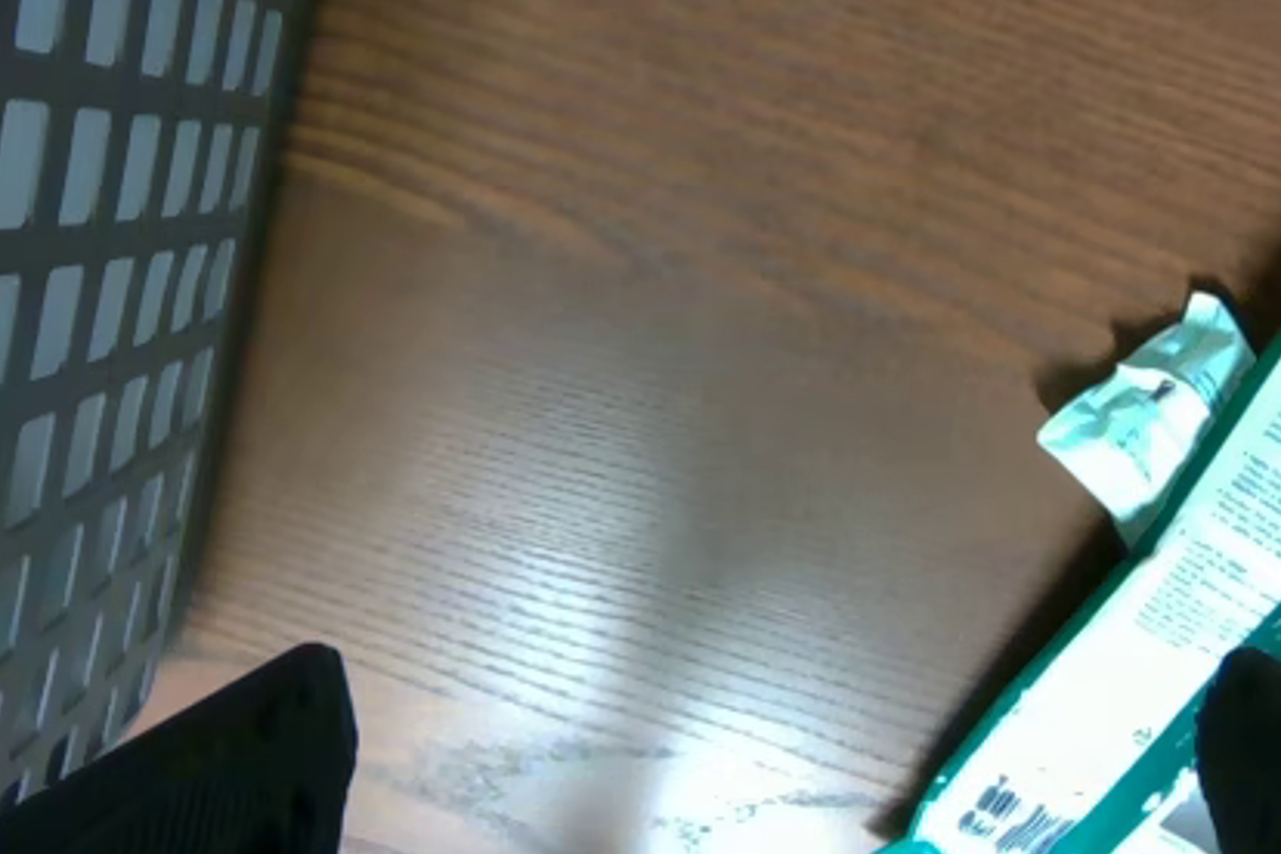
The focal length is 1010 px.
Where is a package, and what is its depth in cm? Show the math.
Position in the image: (1121, 437)
Opposite edges: (1086, 486), (1249, 344)
Size in the image = sqrt((1249 - 1086)^2 + (486 - 344)^2) = 216 px
Physical size ≈ 7.6 cm
Distance from the camera = focal length * physical size / size in the image = 1010 * 7.6 / 216 = 35.5 cm
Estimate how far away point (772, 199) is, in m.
0.37
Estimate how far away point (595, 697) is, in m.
0.40
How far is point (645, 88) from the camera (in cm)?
36.3
